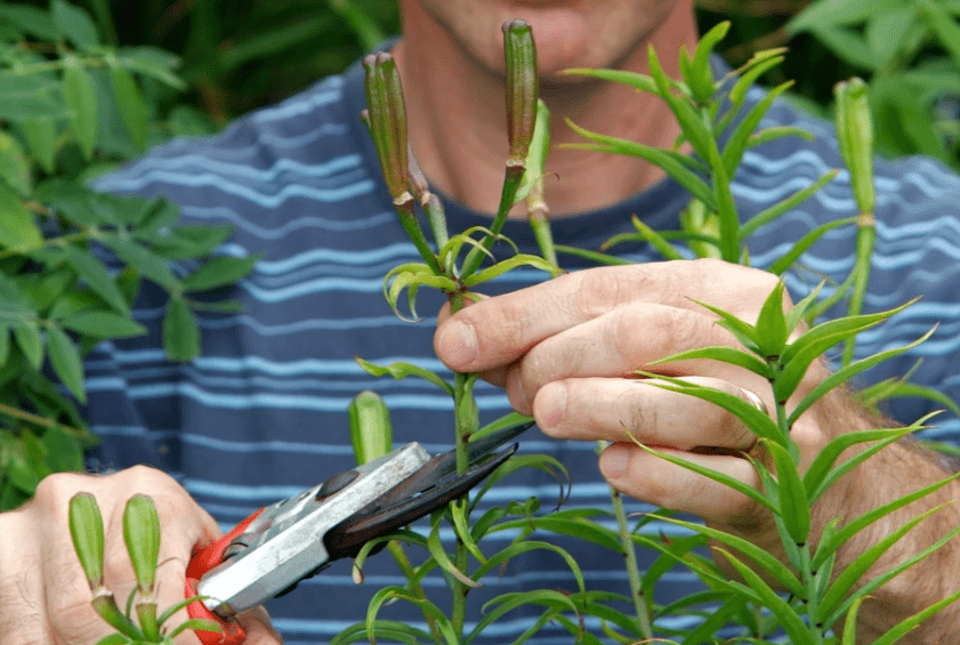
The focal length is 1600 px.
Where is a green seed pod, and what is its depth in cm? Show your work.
Location: (387, 119)
Edges: (378, 51), (398, 198)
Span in the image = √((398 - 378)² + (198 - 51)²) = 148 px
True span ≈ 3.9 cm
Distance = focal length × true span / span in the image = 1600 × 3.9 / 148 = 42.2 cm
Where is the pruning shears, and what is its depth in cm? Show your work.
Location: (327, 525)
Edges: (190, 604), (532, 422)
Span in the image = √((532 - 190)² + (604 - 422)²) = 387 px
True span ≈ 12.1 cm
Distance = focal length × true span / span in the image = 1600 × 12.1 / 387 = 50.0 cm
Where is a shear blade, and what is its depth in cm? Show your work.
Location: (420, 493)
Edges: (327, 548), (532, 425)
Span in the image = √((532 - 327)² + (548 - 425)²) = 239 px
True span ≈ 7.3 cm
Distance = focal length × true span / span in the image = 1600 × 7.3 / 239 = 48.9 cm
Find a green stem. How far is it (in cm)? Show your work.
Location: (630, 563)
Edges: (603, 442), (648, 638)
Span in the image = √((648 - 603)² + (638 - 442)²) = 201 px
True span ≈ 6.2 cm
Distance = focal length × true span / span in the image = 1600 × 6.2 / 201 = 49.4 cm
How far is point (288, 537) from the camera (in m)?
0.504
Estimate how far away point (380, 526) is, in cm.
47.5
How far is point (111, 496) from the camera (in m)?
0.577
